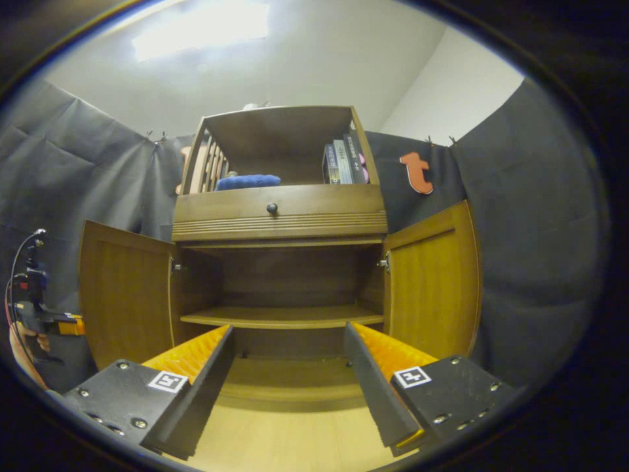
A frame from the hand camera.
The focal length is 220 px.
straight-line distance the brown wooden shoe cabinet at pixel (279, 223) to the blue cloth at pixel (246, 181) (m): 0.170
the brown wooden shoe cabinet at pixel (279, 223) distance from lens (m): 0.478
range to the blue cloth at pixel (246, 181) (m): 0.521
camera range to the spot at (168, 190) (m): 0.819
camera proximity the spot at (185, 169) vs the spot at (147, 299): spot at (147, 299)
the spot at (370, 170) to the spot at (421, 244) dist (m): 0.334
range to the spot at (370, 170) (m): 0.563
